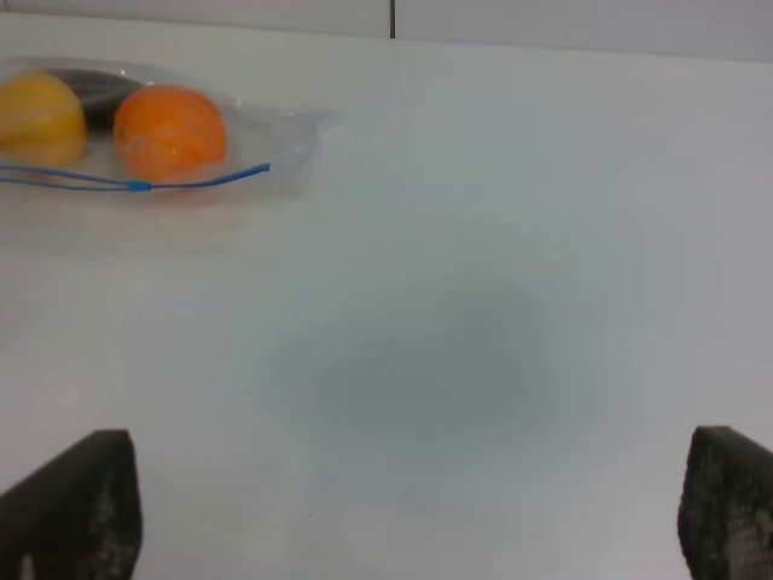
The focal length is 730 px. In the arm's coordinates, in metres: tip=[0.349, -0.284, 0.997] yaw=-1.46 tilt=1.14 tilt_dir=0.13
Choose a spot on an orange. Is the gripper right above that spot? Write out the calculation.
Orange: at (170, 133)
Where the gripper would land: below the image
Error right in the image: about -0.148 m
Error up in the image: about 0.369 m
Image right, in the arm's axes = (cos(yaw), sin(yaw)) = (cos(-1.46), sin(-1.46)) = (0.111, -0.994)
Image up, in the arm's axes = (-sin(yaw), cos(yaw)) = (0.994, 0.111)
Move = error right * image right + error up * image up = -0.148 * (0.111, -0.994) + 0.369 * (0.994, 0.111) = (0.350, 0.188) m
New position = tip + move = (0.349, -0.284) + (0.350, 0.188) = (0.699, -0.096) m
Length of the move = sqrt(0.350^2 + 0.188^2) = 0.397 m
Lined up (within 0.02 m)? 0.397 >= 0.02, so no
